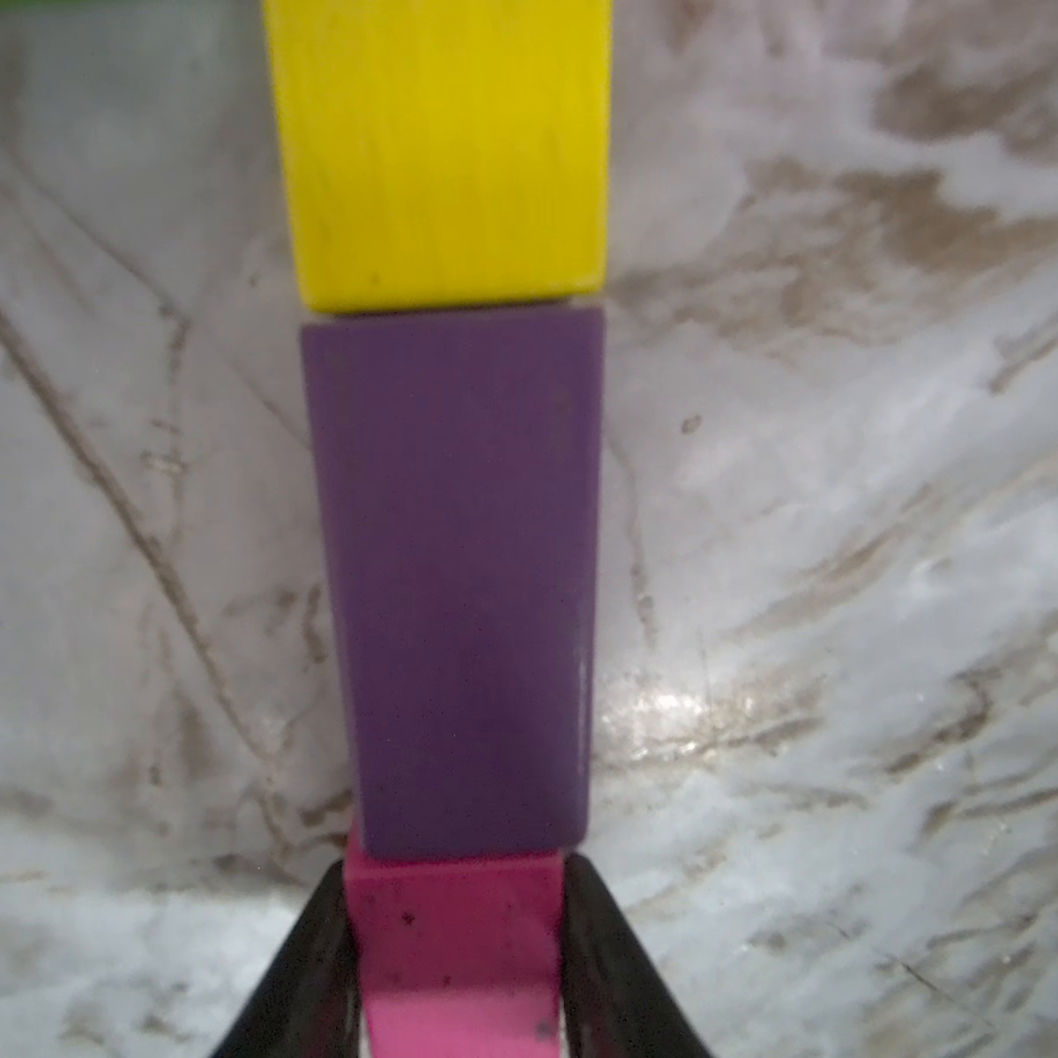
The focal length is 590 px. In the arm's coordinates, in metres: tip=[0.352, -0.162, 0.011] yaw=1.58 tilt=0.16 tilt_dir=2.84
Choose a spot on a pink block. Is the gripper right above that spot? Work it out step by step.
Pink block: at (451, 924)
Where the gripper would land: (461, 884)
Gap right in the image ≈ -0.003 m
Gap up in the image ≈ 0.008 m, ignoring height (the point only appears below the landing spot because of the viewpoint)
Image right, in the arm's axes = (cos(yaw), sin(yaw)) = (cos(1.58), sin(1.58)) = (-0.009, 1.000)
Image up, in the arm's axes = (-sin(yaw), cos(yaw)) = (-1.000, -0.009)
Move = gap right * image right + gap up * image up = -0.003 * (-0.009, 1.000) + 0.008 * (-1.000, -0.009) = (-0.008, -0.003) m
Goal = tip + move = (0.352, -0.162) + (-0.008, -0.003) = (0.344, -0.165) m
Distance to move = sqrt((-0.008)^2 + (-0.003)^2) = 0.009 m
Lined up (within 0.02 m)? 0.009 < 0.02, so yes
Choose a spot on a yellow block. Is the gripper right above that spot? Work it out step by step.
Yellow block: at (435, 146)
Where the gripper would land: (461, 884)
Gap right in the image ≈ -0.003 m
Gap up in the image ≈ 0.092 m
Image right, in the arm's axes = (cos(yaw), sin(yaw)) = (cos(1.58), sin(1.58)) = (-0.009, 1.000)
Image up, in the arm's axes = (-sin(yaw), cos(yaw)) = (-1.000, -0.009)
Move = gap right * image right + gap up * image up = -0.003 * (-0.009, 1.000) + 0.092 * (-1.000, -0.009) = (-0.092, -0.004) m
Goal = tip + move = (0.352, -0.162) + (-0.092, -0.004) = (0.260, -0.166) m
Distance to move = sqrt((-0.092)^2 + (-0.004)^2) = 0.092 m
Lined up (within 0.02 m)? 0.092 >= 0.02, so no
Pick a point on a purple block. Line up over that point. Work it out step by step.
Purple block: at (455, 587)
Where the gripper would land: (461, 884)
Gap right in the image ≈ -0.002 m
Gap up in the image ≈ 0.054 m
Image right, in the arm's axes = (cos(yaw), sin(yaw)) = (cos(1.58), sin(1.58)) = (-0.009, 1.000)
Image up, in the arm's axes = (-sin(yaw), cos(yaw)) = (-1.000, -0.009)
Move = gap right * image right + gap up * image up = -0.002 * (-0.009, 1.000) + 0.054 * (-1.000, -0.009) = (-0.054, -0.002) m
Goal = tip + move = (0.352, -0.162) + (-0.054, -0.002) = (0.298, -0.164) m
Distance to move = sqrt((-0.054)^2 + (-0.002)^2) = 0.054 m
Lined up before the move (within 0.02 m)? 0.054 >= 0.02, so no
